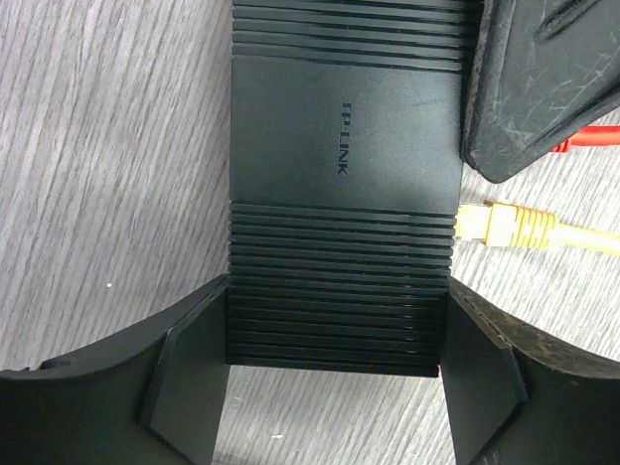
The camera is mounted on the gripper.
**Question:** I'm trying to figure out how much farther back point (199, 141) is than point (269, 167). Any idea?
**Answer:** Approximately 2.6 centimeters

**Question:** I'm trying to figure out how much farther back point (579, 175) is than point (79, 370). Any idea?
**Answer:** Approximately 9.3 centimeters

**Question:** I'm trying to figure out how much farther back point (549, 290) is than point (180, 84). Any idea?
**Answer:** Approximately 3.2 centimeters

**Question:** does point (311, 404) sit further than 9.8 centimeters away from the lens
Yes or no?
**Answer:** Yes

**Question:** Now find how far point (269, 167) is from point (180, 84).
**Answer:** Approximately 4.7 centimeters

**Question:** What is the distance between point (79, 370) and point (311, 404), measured point to point?
**Answer:** Approximately 11.5 centimeters

